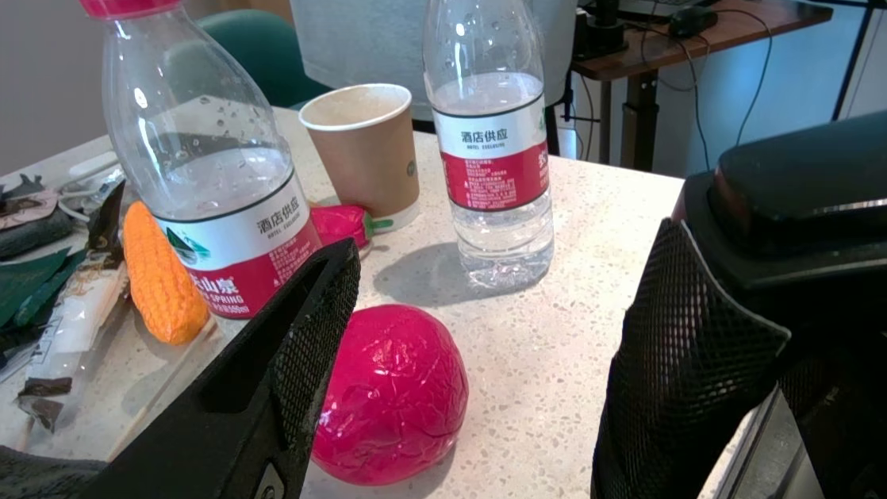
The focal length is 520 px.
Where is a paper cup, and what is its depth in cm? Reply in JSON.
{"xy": [365, 145], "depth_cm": 35.3}
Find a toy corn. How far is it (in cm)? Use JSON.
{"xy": [159, 279], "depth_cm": 32.0}
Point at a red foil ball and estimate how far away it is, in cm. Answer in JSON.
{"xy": [393, 395], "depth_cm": 20.3}
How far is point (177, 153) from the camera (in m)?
0.199
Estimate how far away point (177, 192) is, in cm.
20.4
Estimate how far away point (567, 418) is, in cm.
26.2
